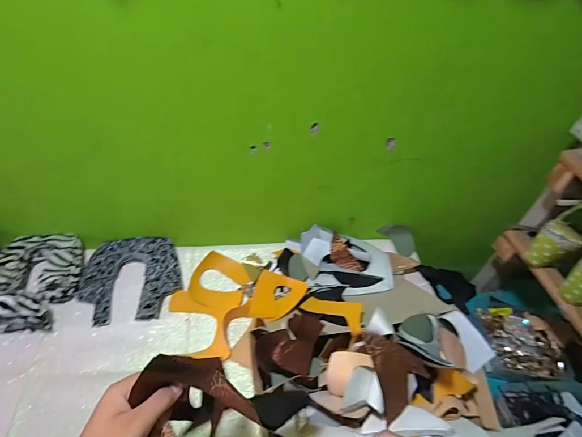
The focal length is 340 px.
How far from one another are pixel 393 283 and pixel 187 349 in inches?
16.70

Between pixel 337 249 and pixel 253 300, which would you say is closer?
pixel 253 300

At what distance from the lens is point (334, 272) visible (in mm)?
743

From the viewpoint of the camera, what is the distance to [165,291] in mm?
660

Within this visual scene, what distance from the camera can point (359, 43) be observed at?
53.5 cm

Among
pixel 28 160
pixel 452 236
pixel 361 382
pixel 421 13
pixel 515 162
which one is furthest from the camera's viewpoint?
pixel 452 236

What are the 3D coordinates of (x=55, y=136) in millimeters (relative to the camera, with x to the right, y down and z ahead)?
(-422, -147, 581)

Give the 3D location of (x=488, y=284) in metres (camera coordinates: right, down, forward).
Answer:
(0.508, 0.170, 0.925)

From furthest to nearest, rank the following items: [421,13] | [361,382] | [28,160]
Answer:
[28,160], [421,13], [361,382]

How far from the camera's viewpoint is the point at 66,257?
2.157 ft

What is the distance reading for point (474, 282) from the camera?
945 mm

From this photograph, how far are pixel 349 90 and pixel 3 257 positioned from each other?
2.423 feet

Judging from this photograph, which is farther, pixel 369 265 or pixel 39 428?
pixel 369 265

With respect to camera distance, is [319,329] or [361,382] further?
[319,329]

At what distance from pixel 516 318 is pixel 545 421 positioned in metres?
0.379

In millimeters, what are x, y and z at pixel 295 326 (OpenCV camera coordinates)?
(5, 166, 525)

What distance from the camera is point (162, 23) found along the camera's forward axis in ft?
1.542

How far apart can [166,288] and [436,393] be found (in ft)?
1.629

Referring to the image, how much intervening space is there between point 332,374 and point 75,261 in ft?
1.777

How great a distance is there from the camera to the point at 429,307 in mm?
590

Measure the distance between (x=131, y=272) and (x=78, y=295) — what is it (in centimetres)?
10.4

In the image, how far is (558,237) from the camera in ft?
2.089

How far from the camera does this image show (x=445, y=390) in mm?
509
